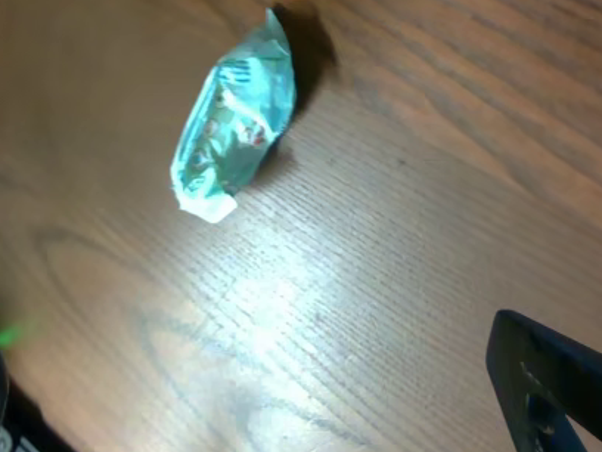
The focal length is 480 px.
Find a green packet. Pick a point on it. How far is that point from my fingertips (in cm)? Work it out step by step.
Where the fingertips would meet: pixel (230, 364), depth ≈ 9.5 cm
Green packet: pixel (241, 115), depth ≈ 26.1 cm
Forward = object depth − fingertip depth = 26.1 − 9.5 = 16.6 cm
Right of the fingertips ≈ 0.5 cm
Down from the fingertips ≈ -7.4 cm
Distance = √(forward² + right² + down²) = √(16.6² + 0.5² + (-7.4)²) = 18.2 cm
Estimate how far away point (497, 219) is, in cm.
24.3
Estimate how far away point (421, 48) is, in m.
0.24
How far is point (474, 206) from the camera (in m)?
0.25
